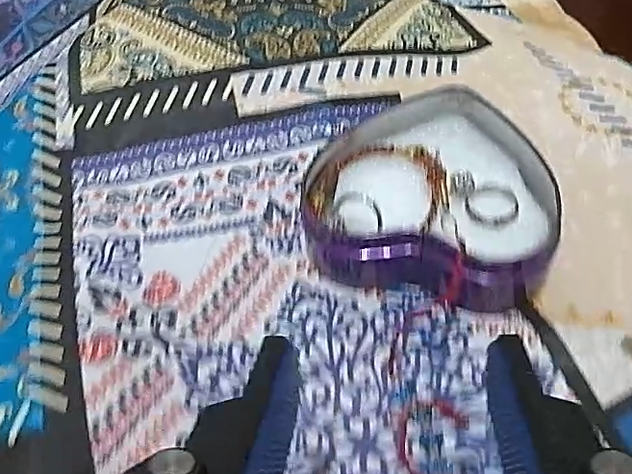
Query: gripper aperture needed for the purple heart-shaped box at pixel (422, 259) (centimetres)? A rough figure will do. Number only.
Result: 10
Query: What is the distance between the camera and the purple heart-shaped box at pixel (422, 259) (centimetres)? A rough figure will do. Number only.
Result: 22
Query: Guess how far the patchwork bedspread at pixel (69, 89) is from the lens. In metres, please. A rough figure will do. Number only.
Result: 0.27
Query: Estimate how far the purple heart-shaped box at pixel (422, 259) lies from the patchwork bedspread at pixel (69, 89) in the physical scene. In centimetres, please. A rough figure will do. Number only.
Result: 20
